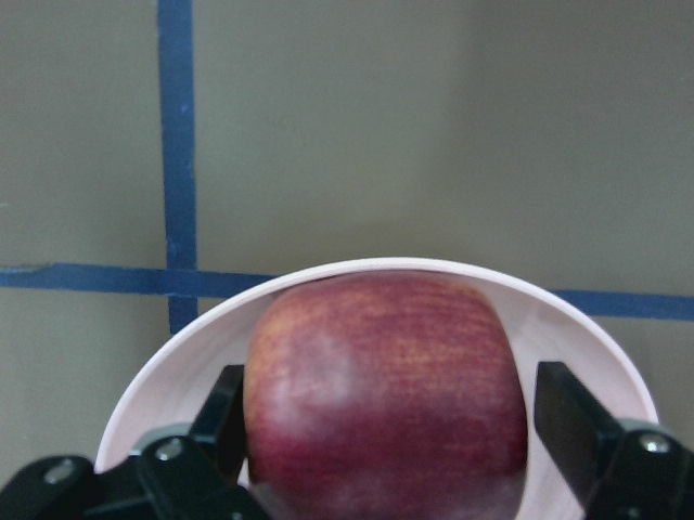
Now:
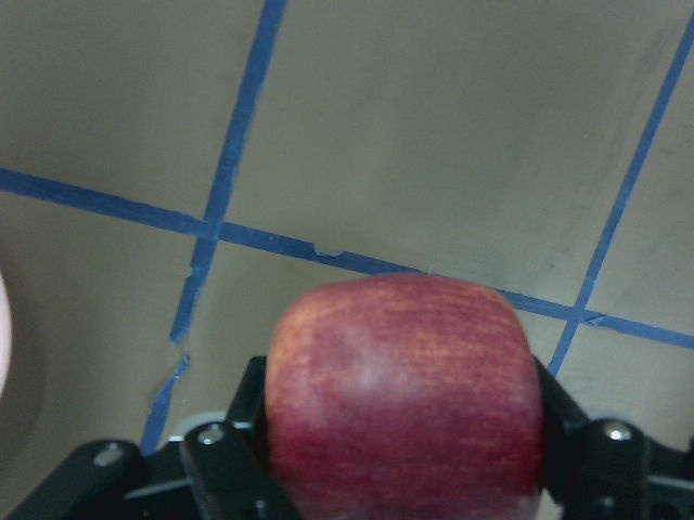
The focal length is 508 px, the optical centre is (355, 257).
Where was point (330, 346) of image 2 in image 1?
moved
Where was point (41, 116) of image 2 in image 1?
[659, 225]
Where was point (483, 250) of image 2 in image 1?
out of view
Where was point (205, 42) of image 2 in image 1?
out of view
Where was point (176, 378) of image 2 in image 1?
out of view
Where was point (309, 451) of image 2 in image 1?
moved
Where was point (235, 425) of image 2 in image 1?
on the gripper
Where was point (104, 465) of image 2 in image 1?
on the gripper
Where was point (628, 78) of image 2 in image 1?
out of view
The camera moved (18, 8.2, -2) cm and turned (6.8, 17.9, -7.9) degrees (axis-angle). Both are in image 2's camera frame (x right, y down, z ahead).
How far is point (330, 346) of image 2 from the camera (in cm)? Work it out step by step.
In image 1: it moved, so can't triangulate
Depth by eye ≈ 11.9 cm
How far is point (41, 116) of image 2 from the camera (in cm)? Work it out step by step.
In image 1: (659, 225)
Lens distortion: small
With the camera's turn undone = (659, 225) rotated by (-6.8, -17.9, 7.9) degrees = (471, 313)
Shift in x = 471 - 41 = 430 px
Pixels from centre = 471 - 355 = 116 px
Depth = (focal length × move right - pixels from centre × move ahead) / shift = (508 × 18 - 116 × (-2)) / 430 = (9144 - (-232)) / 430 = 9376 / 430 = 21.8 cm
